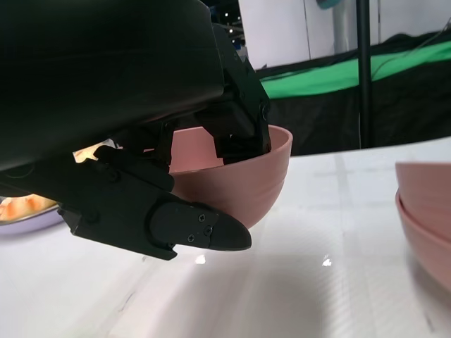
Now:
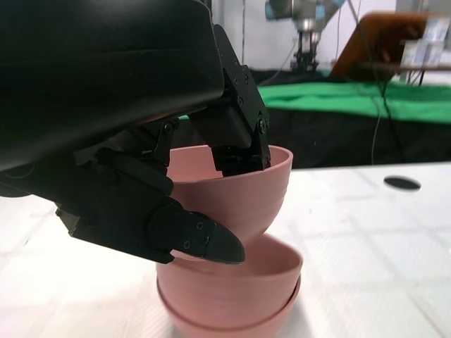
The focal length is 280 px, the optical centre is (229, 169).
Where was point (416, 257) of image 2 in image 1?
out of view
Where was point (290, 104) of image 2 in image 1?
out of view
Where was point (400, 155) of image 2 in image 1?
out of view
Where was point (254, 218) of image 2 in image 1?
moved
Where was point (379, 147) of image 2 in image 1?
out of view
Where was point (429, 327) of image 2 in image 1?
out of view
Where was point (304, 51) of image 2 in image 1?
out of view
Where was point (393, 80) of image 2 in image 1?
out of view
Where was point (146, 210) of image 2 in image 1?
on the gripper
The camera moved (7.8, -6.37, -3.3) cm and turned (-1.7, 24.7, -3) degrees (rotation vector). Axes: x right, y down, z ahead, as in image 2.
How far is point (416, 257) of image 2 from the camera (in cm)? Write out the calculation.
Match in image 1: out of view, so can't triangulate
Depth ≈ 32.6 cm
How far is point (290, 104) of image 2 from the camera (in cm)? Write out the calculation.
Match in image 1: out of view, so can't triangulate
Depth ≈ 73.6 cm
